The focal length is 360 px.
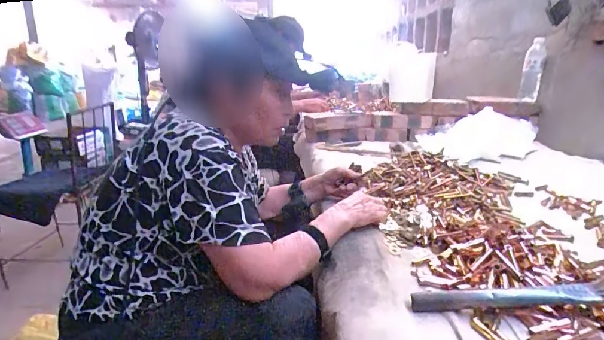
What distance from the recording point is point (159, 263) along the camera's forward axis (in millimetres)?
645

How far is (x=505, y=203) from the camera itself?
82.6 centimetres

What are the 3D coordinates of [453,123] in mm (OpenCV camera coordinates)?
(578, -177, 1383)

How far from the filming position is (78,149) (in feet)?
7.443

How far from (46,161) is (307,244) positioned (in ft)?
7.978

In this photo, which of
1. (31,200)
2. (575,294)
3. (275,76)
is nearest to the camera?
(575,294)

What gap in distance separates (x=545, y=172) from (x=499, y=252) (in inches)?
26.16

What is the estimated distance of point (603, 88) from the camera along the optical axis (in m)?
1.198

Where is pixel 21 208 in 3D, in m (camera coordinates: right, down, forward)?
(-0.959, 0.132, 1.238)

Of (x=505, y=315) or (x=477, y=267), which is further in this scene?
(x=477, y=267)

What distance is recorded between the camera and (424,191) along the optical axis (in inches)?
32.95

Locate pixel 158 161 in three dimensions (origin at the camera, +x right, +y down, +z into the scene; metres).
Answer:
(-0.242, -0.015, 0.611)

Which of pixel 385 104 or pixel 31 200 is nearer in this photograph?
pixel 31 200

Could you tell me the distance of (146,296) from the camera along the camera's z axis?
620 millimetres

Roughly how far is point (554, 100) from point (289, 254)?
4.103 feet

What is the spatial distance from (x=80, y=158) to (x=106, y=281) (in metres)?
2.033

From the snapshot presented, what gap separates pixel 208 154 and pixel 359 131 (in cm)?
90.0

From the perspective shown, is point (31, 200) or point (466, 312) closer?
point (466, 312)

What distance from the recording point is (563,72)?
1.288 m

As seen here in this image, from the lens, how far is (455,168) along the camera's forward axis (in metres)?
0.981

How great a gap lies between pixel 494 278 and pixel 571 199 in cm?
47.8

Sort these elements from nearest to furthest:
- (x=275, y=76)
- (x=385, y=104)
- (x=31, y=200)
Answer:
(x=275, y=76)
(x=31, y=200)
(x=385, y=104)

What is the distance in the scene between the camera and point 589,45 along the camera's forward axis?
3.968ft
